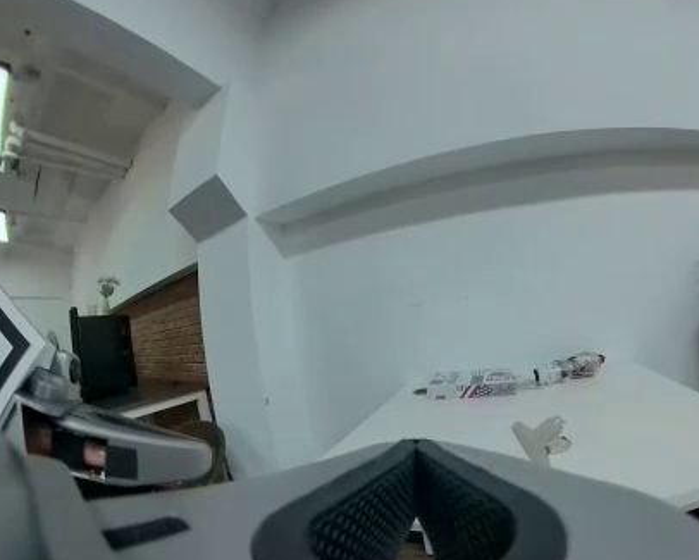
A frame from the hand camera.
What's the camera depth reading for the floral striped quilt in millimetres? not visible
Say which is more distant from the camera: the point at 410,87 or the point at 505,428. point at 410,87
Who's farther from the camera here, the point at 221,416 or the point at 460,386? point at 221,416
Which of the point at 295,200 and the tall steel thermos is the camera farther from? no tall steel thermos in this image
